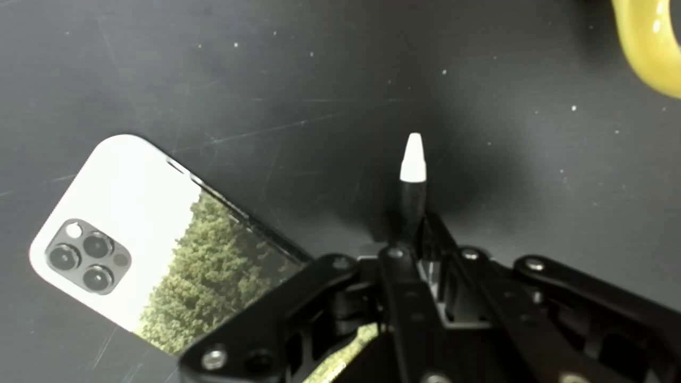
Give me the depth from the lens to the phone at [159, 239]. Approx. 16.2cm
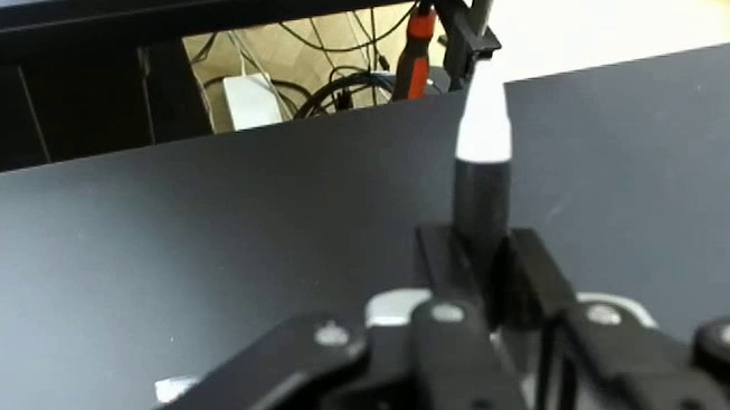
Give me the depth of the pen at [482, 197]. Approx. 16.5cm
